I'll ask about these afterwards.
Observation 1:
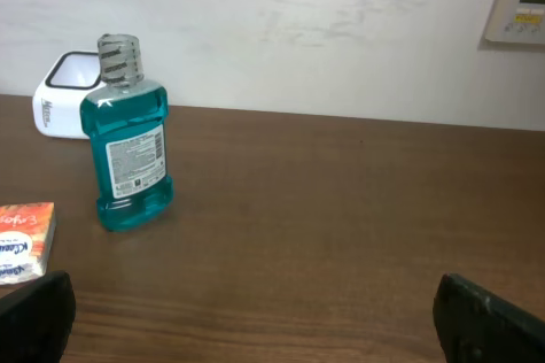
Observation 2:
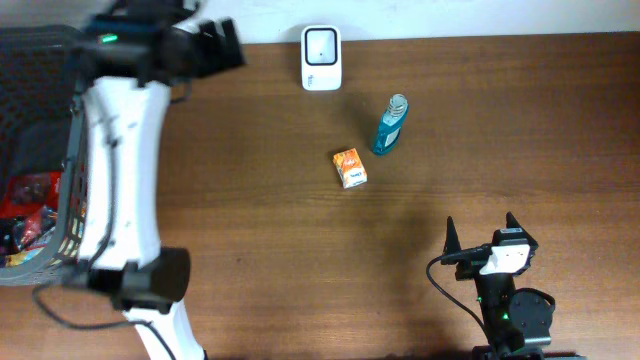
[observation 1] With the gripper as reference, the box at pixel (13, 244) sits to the left.
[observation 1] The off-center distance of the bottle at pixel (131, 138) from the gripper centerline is 10.5 cm left.
